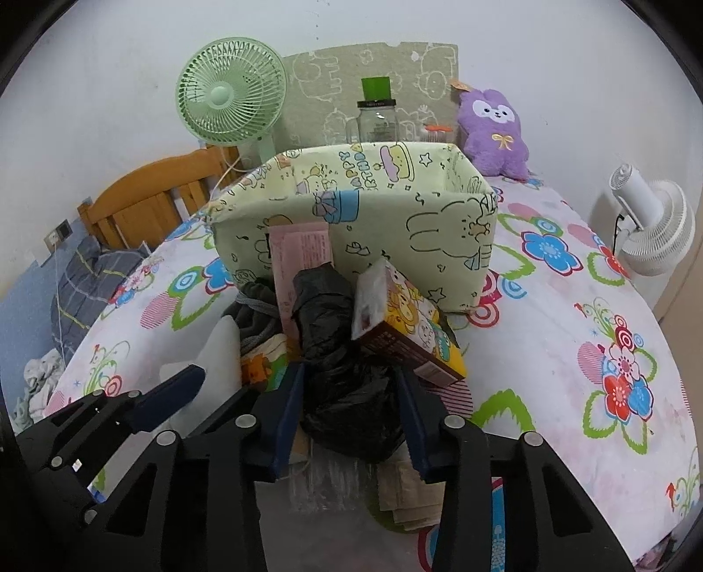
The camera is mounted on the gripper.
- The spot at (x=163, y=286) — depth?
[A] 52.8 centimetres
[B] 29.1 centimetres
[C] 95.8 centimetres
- [B]
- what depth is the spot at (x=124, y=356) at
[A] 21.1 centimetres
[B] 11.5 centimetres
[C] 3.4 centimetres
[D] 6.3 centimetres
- [A]
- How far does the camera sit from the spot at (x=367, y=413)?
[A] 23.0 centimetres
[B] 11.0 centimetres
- [B]
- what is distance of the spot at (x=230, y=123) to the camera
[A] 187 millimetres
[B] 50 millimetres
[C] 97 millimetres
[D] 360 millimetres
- [D]
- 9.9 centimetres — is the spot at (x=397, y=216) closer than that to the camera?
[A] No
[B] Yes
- [A]
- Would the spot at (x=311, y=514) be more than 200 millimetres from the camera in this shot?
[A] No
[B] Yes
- [A]
